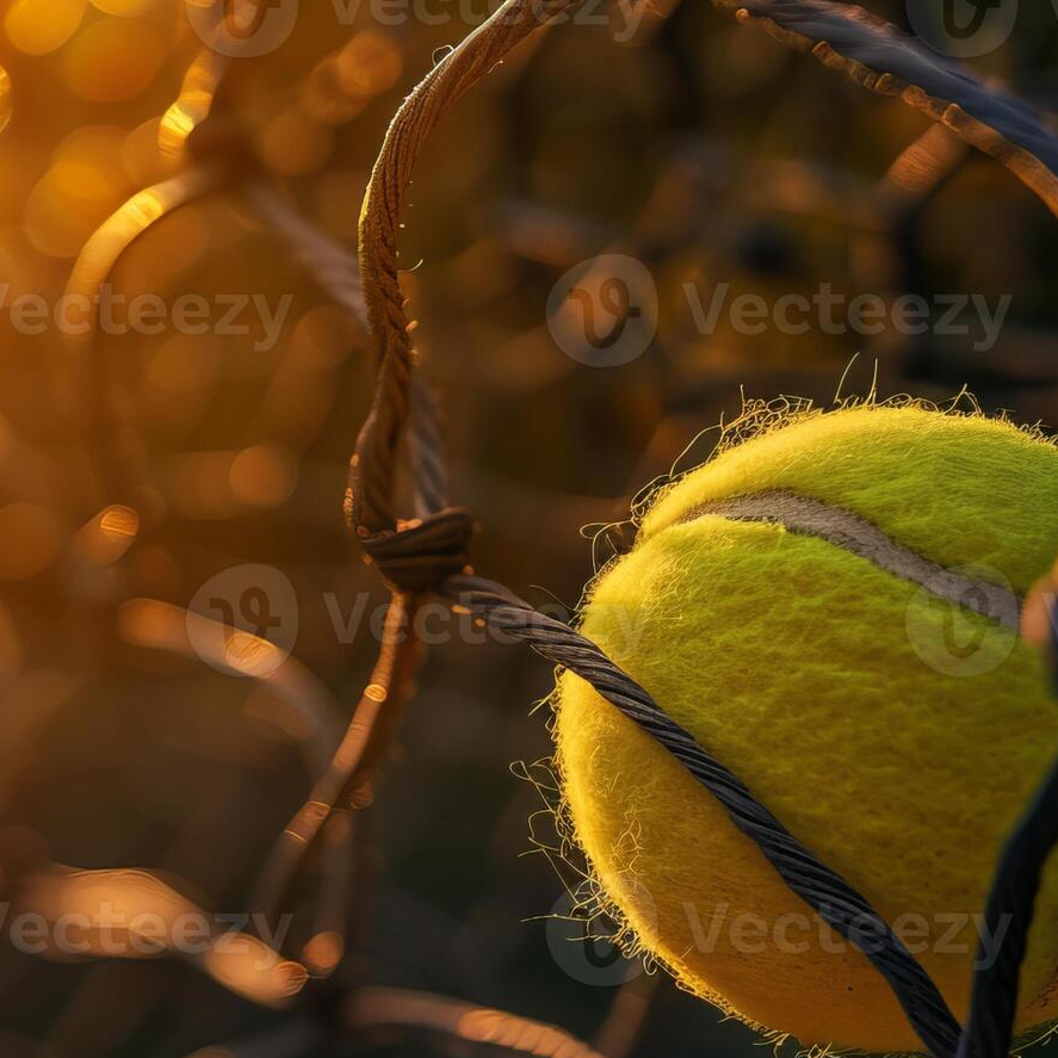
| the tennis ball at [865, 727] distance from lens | 17.6 centimetres |
